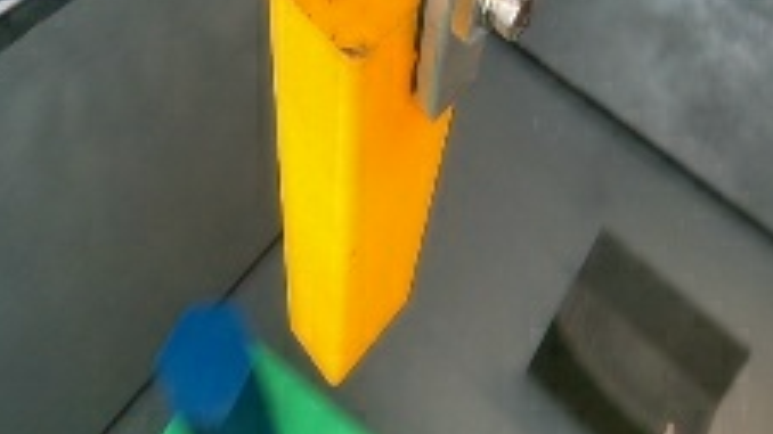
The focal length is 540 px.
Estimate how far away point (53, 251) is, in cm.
37.2
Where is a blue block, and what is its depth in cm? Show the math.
Pixel: (210, 381)
Opposite edges: (175, 409), (257, 386)
Size in pixels = √((257 − 175)² + (409 − 386)²) = 85 px
Real size ≈ 4.1 cm
Depth = focal length × real size ÷ size in pixels = 540 × 4.1 ÷ 85 = 26.0 cm
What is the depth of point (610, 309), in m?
0.436
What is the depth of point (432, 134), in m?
0.179
